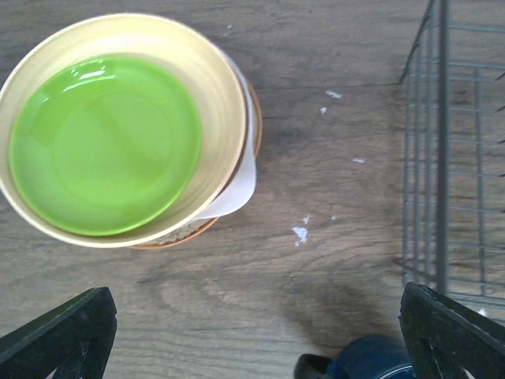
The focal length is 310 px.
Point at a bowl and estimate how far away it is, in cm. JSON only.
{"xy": [156, 39], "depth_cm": 26.9}
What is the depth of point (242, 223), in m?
0.28
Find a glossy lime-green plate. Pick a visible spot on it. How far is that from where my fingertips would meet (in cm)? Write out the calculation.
Where the fingertips would meet: pixel (257, 304), depth ≈ 9.5 cm
Glossy lime-green plate: pixel (106, 138), depth ≈ 26.3 cm
Forward = object depth - fingertip depth = 26.3 - 9.5 = 16.8 cm
Right of the fingertips ≈ -12.9 cm
Down from the fingertips ≈ -8.1 cm
Straight-line distance = √(forward² + right² + down²) = √(16.8² + (-12.9)² + (-8.1)²) = 22.7 cm
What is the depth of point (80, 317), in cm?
7.7
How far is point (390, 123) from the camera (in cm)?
29.4
